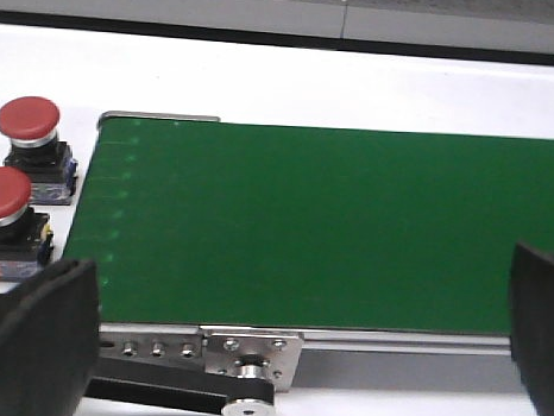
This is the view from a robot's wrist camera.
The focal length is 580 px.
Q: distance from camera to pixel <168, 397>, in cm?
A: About 31 centimeters from the camera.
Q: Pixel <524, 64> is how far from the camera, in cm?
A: Pixel <524, 64> sits about 57 centimeters away.
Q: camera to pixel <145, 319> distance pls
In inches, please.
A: Approximately 12 inches.
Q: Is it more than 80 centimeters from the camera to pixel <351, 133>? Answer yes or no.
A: no
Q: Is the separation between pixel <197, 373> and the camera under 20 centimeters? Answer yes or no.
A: no
